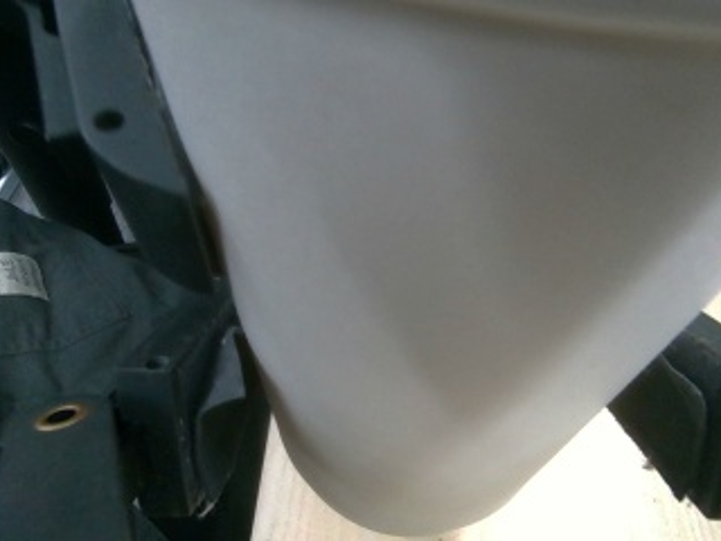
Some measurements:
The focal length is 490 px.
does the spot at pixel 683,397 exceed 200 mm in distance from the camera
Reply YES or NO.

NO.

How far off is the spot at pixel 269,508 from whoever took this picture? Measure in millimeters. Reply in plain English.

The distance between the lens and the spot at pixel 269,508 is 162 mm.

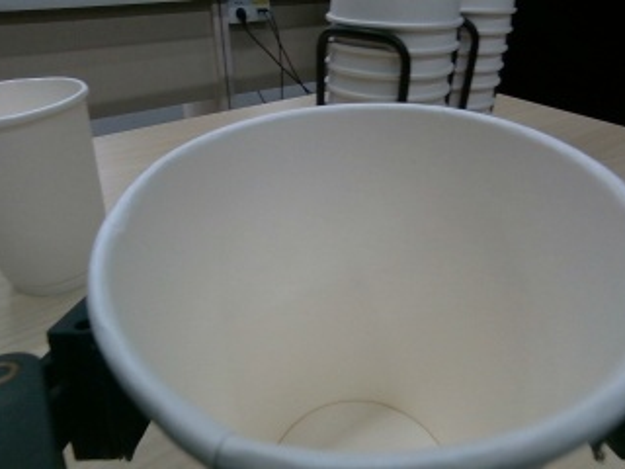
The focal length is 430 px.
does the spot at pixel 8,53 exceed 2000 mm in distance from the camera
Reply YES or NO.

NO.

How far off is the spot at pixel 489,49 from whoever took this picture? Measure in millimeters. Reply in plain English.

The distance between the lens and the spot at pixel 489,49 is 327 mm.

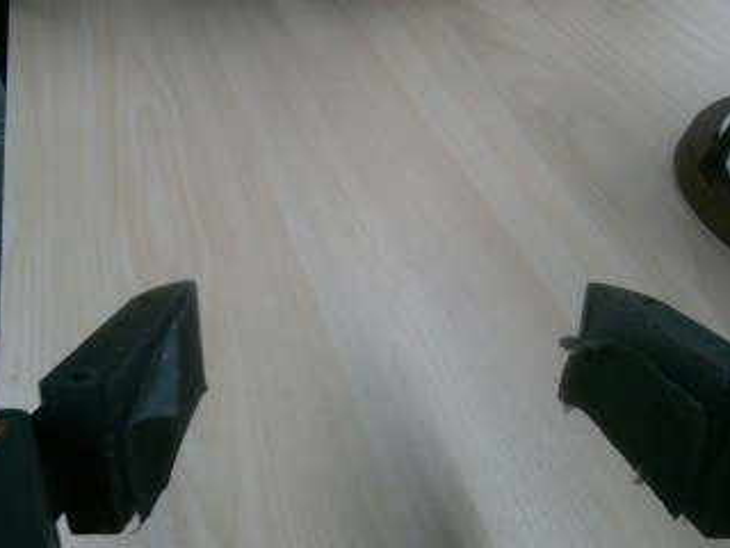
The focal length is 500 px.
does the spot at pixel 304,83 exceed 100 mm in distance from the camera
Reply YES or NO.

YES.

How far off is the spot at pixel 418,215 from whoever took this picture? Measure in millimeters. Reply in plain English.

The distance between the lens and the spot at pixel 418,215 is 203 mm.

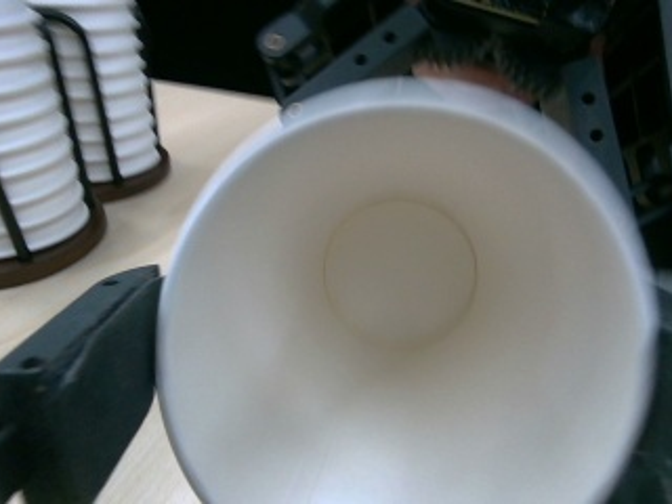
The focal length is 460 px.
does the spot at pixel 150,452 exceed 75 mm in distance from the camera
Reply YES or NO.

YES.

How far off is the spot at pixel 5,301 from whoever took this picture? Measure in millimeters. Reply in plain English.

The distance between the lens and the spot at pixel 5,301 is 249 mm.

